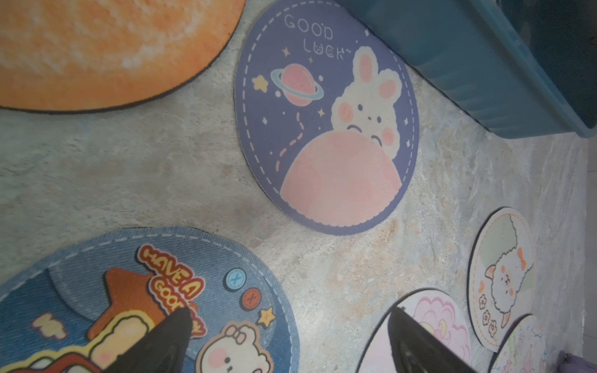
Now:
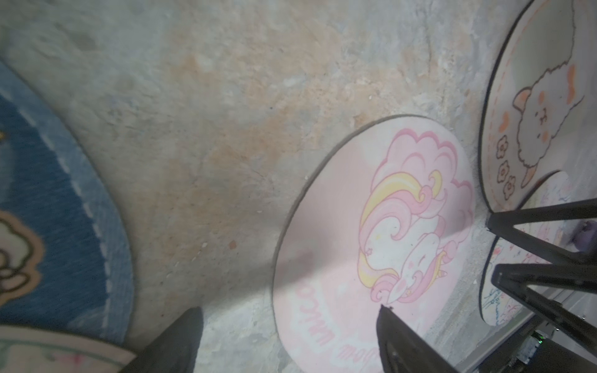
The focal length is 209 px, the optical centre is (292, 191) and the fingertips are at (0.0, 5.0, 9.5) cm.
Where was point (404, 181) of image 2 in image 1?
[425, 327]
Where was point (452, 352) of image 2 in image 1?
out of view
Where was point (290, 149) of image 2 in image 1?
[367, 312]
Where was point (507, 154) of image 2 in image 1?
[487, 306]
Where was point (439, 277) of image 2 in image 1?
out of view
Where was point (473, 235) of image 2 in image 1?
[472, 363]
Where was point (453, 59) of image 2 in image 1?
[446, 256]
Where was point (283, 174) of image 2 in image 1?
[363, 325]
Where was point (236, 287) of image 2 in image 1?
out of view
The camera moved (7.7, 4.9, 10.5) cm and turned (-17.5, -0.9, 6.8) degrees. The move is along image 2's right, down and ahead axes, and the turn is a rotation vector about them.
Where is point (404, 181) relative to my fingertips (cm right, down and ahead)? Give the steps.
In image 1: (425, 327)
Lens distortion: small, but non-square pixels can throw off triangulation
Estimated depth: about 13.0 cm
Right of the camera = (x - centre x) * depth / focal length = (404 - 292) * 13.0 / 209 = 7.0 cm
Down from the camera = (y - centre y) * depth / focal length = (181 - 191) * 13.0 / 209 = -0.6 cm
Offset = (right, down, depth) - fingertips = (7.0, -0.6, 13.0) - (0.0, 5.0, 9.5) = (7.0, -5.6, 3.5) cm
Between the fingers? no
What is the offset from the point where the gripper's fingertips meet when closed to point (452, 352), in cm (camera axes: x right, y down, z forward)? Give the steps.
In image 1: out of view, so can't triangulate
Estimated depth: about 21.8 cm
Right of the camera: about 16.8 cm
Down from the camera: about 15.8 cm
Offset = (right, down, depth) - fingertips = (16.8, 15.8, 21.8) - (0.0, 5.0, 9.5) = (16.8, 10.8, 12.3) cm
Between the fingers? no
